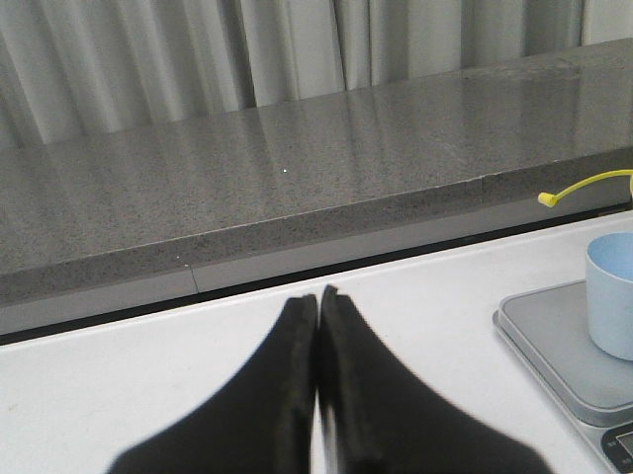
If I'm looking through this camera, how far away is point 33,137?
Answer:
Point 33,137 has a depth from the camera of 1107 millimeters.
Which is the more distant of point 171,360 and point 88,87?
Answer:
Between point 171,360 and point 88,87, the object deeper in the scene is point 88,87.
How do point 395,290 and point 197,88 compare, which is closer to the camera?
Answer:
For point 395,290 versus point 197,88, closer to the camera is point 395,290.
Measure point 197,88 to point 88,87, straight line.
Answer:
The distance separating point 197,88 and point 88,87 is roughly 232 millimeters.
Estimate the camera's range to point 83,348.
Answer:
From where the picture was taken, point 83,348 is about 566 millimeters away.
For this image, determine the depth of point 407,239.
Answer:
The distance between the camera and point 407,239 comes out to 625 millimeters.
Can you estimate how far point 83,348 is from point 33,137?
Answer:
The estimated distance from point 83,348 to point 33,137 is 735 millimeters.
